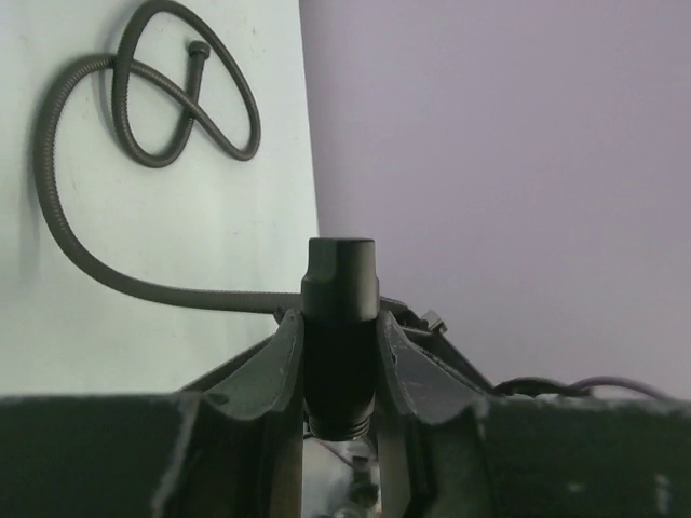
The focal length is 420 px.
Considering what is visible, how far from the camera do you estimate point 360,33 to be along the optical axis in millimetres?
818

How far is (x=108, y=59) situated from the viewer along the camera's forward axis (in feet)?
1.240

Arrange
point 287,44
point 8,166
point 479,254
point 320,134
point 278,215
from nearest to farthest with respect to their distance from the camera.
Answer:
point 8,166, point 278,215, point 287,44, point 479,254, point 320,134

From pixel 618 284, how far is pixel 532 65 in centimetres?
40.9

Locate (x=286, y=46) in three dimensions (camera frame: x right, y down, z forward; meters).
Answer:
(-0.108, -0.373, 0.725)

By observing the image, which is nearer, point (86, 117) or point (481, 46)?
point (86, 117)

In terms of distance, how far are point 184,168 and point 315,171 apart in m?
0.430

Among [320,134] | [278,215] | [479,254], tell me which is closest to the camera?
[278,215]

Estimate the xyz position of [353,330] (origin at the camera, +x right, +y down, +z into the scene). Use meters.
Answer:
(0.001, 0.021, 0.128)

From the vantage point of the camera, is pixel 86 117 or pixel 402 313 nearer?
pixel 402 313

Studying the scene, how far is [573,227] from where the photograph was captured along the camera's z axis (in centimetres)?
73.9

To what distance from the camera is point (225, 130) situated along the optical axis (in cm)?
55.6

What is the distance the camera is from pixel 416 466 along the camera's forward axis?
54mm

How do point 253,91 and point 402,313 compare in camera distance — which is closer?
point 402,313

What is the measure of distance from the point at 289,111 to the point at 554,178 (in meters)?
0.478

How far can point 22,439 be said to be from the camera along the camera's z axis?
3.6 cm

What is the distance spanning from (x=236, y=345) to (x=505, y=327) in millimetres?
505

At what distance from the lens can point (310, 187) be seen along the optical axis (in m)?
0.804

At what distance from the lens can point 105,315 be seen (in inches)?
15.03

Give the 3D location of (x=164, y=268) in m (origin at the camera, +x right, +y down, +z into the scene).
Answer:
(-0.198, 0.006, 0.450)

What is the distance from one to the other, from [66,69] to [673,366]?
3.073 feet

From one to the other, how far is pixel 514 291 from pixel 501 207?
6.26 inches

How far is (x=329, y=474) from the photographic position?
0.842 meters
